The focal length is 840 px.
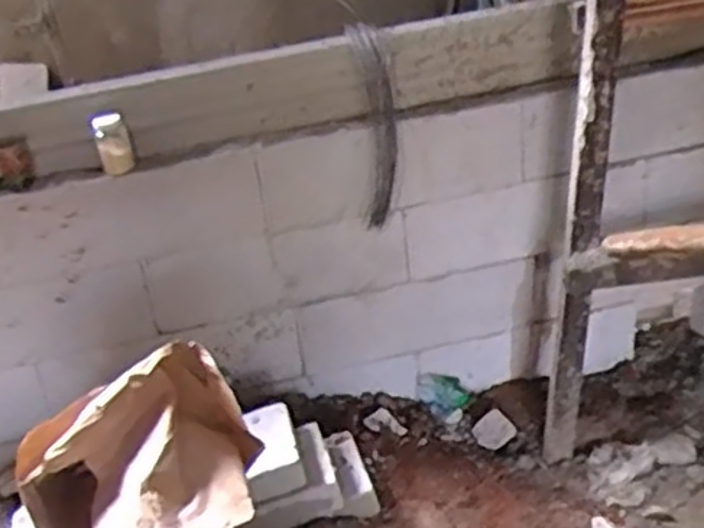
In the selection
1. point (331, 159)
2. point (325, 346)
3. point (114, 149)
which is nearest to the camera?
point (114, 149)

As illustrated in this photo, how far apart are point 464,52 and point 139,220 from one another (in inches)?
30.00

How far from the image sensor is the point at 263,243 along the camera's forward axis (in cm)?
180.6

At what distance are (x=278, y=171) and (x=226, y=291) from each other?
0.296 metres

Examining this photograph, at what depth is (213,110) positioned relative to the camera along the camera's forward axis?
5.595 ft

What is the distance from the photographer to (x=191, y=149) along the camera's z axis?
1698mm

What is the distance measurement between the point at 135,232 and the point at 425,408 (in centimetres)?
83.0

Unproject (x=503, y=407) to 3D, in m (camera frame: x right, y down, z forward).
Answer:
(0.374, 0.354, 2.094)

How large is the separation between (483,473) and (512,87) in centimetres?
86.7

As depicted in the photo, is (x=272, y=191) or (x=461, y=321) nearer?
(x=272, y=191)

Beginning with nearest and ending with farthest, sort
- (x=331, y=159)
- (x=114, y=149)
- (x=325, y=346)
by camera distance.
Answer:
(x=114, y=149), (x=331, y=159), (x=325, y=346)

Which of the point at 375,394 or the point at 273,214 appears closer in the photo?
the point at 273,214

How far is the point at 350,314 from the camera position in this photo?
191.2cm

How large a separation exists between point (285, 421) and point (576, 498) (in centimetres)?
67.8

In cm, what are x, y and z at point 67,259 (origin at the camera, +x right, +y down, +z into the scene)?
(-58.1, -0.9, 170.3)

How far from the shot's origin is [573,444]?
6.438 feet

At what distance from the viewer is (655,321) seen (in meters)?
2.390

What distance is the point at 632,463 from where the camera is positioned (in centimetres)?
192.2

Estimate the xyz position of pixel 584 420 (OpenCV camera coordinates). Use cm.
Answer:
(55.4, 37.2, 202.6)

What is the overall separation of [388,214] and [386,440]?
529 mm

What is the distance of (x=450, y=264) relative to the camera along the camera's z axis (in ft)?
6.790

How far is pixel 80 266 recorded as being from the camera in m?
1.719

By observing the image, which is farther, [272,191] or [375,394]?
[375,394]
